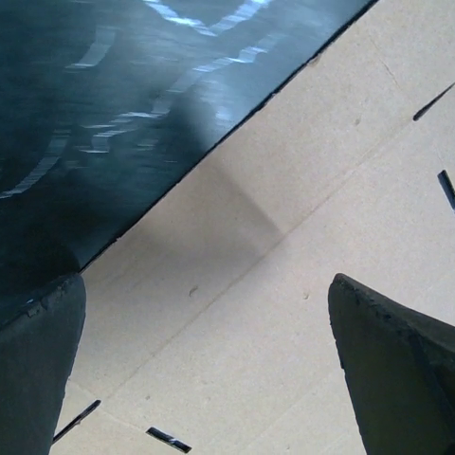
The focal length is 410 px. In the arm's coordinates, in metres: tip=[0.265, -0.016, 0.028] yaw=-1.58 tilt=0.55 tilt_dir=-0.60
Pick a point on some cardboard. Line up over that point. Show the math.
Cardboard: pixel (312, 201)
Where the gripper would land: (193, 262)
Gap right in the image ≈ 0.050 m
Gap up in the image ≈ 0.019 m
Image right, in the arm's axes = (cos(yaw), sin(yaw)) = (cos(-1.58), sin(-1.58)) = (-0.009, -1.000)
Image up, in the arm's axes = (-sin(yaw), cos(yaw)) = (1.000, -0.009)
Move = gap right · image right + gap up · image up = 0.050 · (-0.009, -1.000) + 0.019 · (1.000, -0.009) = (0.019, -0.050) m
New position = tip + move = (0.265, -0.016) + (0.019, -0.050) = (0.284, -0.066) m
Length of the move = √(0.019² + (-0.050)²) = 0.053 m
Lined up before moving (within 0.02 m)? 0.053 ≥ 0.02, so no
